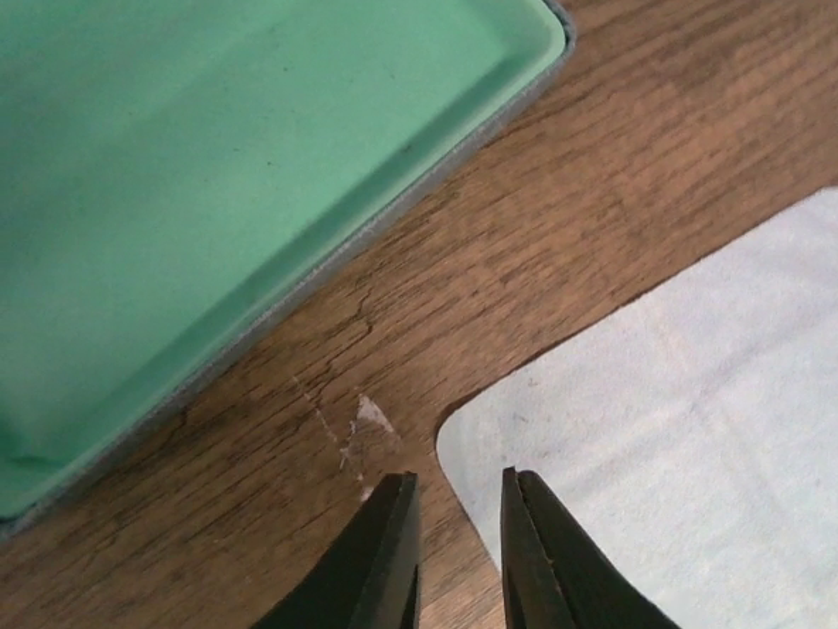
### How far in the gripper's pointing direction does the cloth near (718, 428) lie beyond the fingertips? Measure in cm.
4.1 cm

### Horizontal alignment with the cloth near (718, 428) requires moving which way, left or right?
Right

